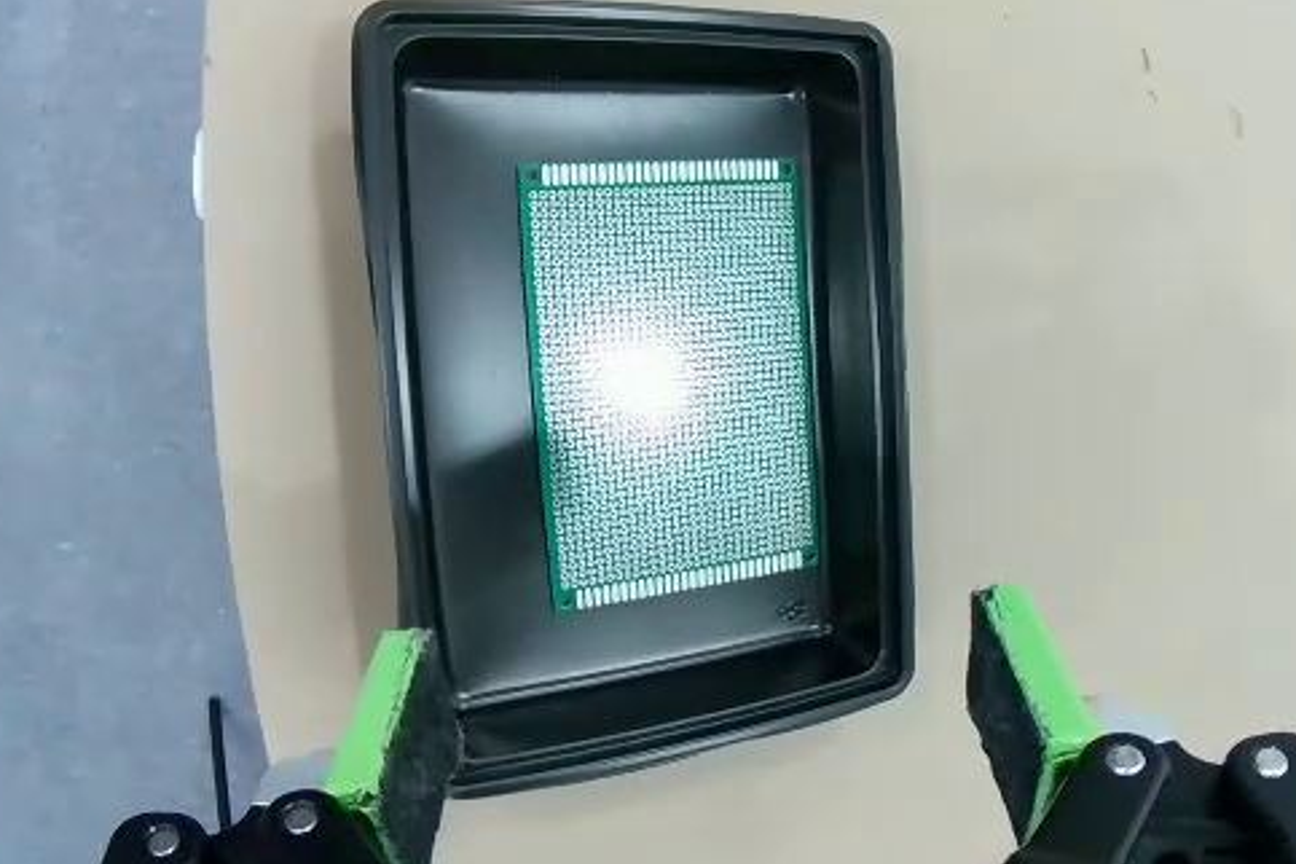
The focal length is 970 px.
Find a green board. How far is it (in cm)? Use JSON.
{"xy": [664, 266], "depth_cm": 26.3}
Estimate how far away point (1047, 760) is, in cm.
10.1
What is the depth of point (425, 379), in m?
0.237
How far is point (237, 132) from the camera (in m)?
0.216
